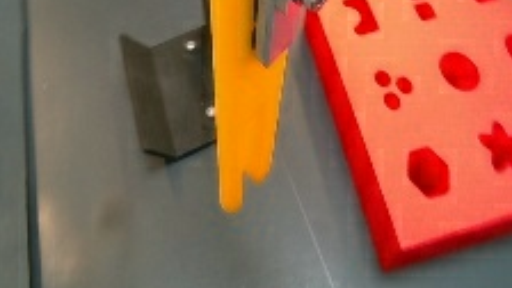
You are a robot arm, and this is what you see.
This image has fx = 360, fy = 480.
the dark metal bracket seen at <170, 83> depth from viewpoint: 15.9 inches
